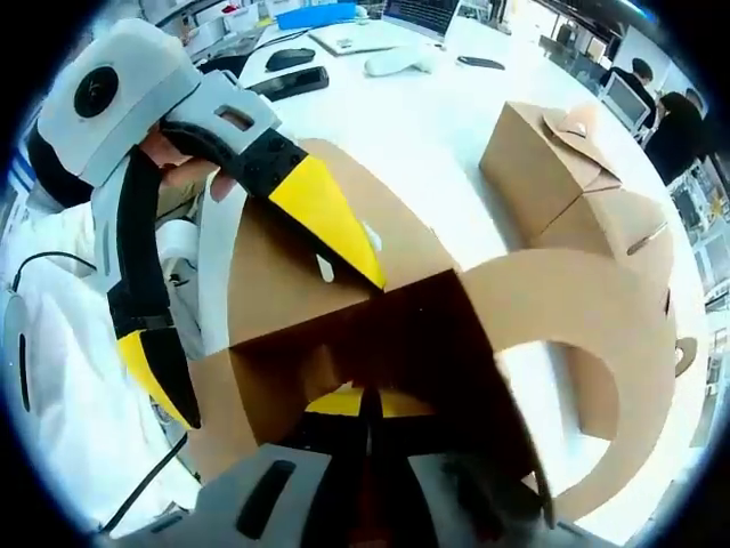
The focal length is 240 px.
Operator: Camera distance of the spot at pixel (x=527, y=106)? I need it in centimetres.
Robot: 12.9 cm.
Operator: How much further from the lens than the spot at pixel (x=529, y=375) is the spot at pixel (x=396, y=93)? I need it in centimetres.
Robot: 10.7 cm.
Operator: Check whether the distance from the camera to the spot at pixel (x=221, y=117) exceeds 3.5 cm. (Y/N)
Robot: Y.
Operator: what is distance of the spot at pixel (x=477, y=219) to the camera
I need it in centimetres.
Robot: 18.5 cm.
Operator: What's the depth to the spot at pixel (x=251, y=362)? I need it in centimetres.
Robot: 8.7 cm.
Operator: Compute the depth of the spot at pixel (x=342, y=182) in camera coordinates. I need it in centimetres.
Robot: 9.2 cm.
